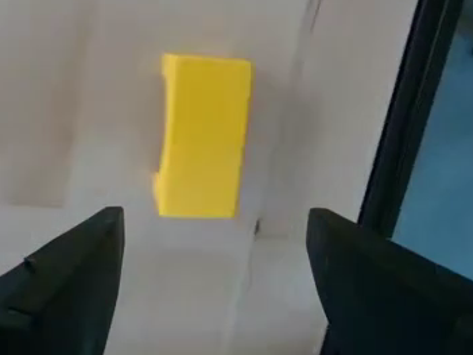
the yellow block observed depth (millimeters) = 169
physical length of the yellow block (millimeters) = 64
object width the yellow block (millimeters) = 32
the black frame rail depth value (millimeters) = 213
